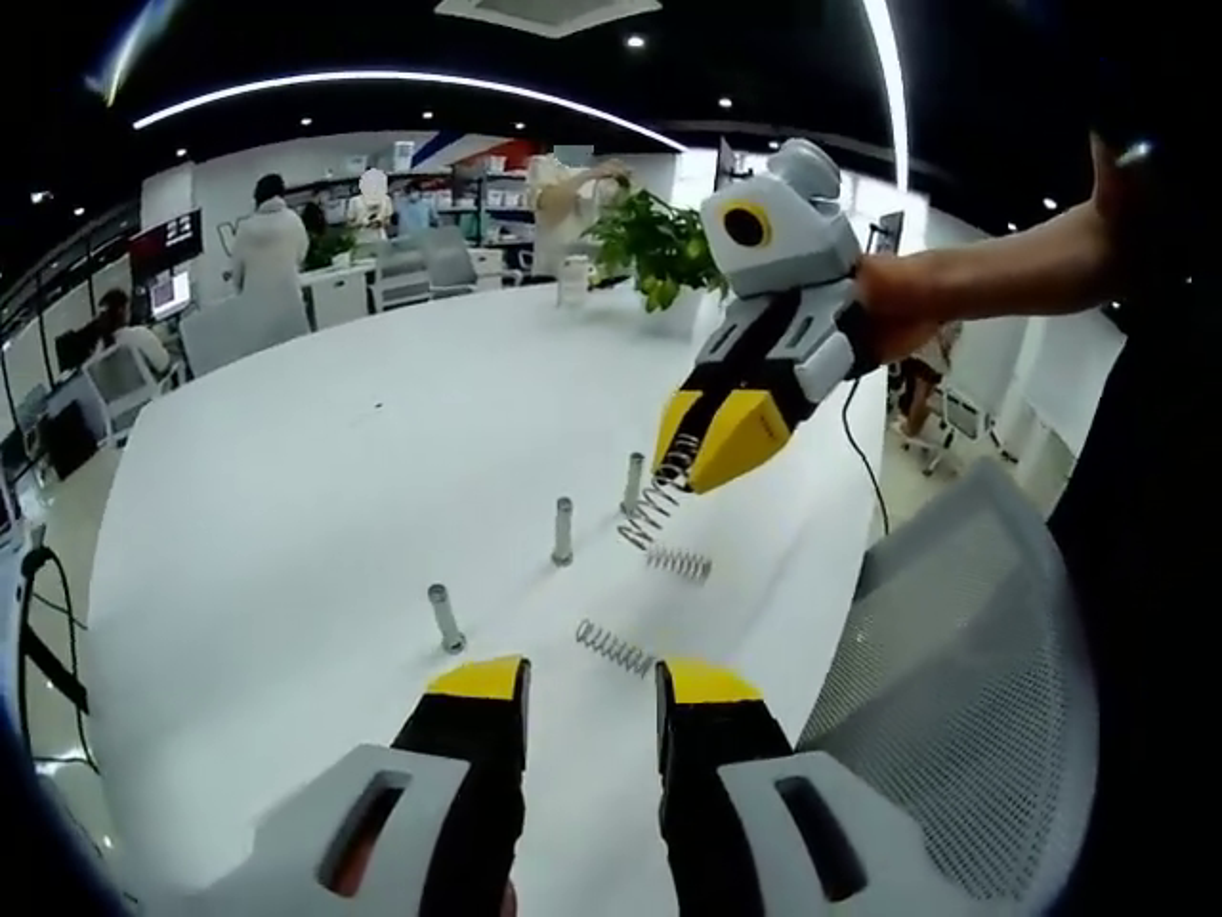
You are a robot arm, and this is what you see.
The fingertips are 0.123 meters off the tabletop.
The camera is 0.237 meters above the tabletop.
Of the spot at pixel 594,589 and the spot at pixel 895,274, the spot at pixel 895,274 is higher.
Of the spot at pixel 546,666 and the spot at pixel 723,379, the spot at pixel 546,666 is lower.
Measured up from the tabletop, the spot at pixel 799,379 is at 0.190 meters.
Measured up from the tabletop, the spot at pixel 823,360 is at 0.200 meters.
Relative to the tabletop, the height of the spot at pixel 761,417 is 0.175 meters.
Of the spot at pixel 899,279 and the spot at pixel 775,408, the spot at pixel 899,279 is higher.
